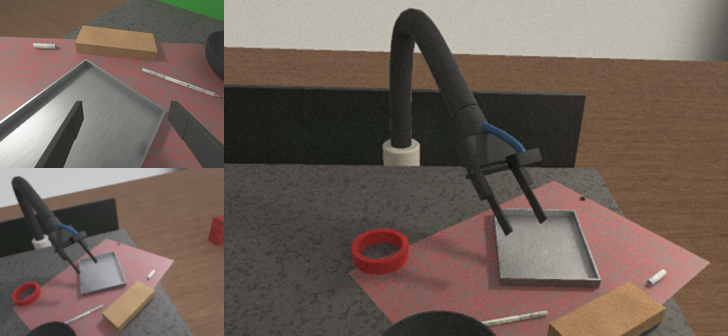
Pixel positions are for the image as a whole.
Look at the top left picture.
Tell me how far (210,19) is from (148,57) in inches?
14.52

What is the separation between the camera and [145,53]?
22.2 centimetres

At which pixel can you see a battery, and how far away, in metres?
(45, 46), 0.228 metres

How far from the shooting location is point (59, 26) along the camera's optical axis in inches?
66.52

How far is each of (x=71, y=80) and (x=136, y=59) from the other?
0.467 ft

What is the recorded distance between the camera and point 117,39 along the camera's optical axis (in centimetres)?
23.1

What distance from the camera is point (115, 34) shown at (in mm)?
241

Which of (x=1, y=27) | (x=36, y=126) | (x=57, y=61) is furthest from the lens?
(x=1, y=27)

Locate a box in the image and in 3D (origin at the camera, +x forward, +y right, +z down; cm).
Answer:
(116, 43), at (22.2, 1.0, -8.5)

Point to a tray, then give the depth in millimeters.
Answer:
[97, 145], 142 millimeters

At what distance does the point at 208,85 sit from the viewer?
0.696ft

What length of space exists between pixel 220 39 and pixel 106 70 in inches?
11.05

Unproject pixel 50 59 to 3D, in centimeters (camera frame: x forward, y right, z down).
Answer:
(22.0, -12.4, -5.1)

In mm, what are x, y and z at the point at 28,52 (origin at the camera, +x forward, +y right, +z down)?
(226, -174, -67)

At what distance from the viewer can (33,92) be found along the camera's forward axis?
0.583 ft

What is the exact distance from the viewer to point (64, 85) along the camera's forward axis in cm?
18.6

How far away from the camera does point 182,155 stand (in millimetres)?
144

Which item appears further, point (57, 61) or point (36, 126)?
point (57, 61)

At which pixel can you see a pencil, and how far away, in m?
(181, 83), 0.203 m

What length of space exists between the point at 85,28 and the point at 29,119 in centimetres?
20.5

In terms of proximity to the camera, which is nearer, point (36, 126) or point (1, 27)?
point (36, 126)
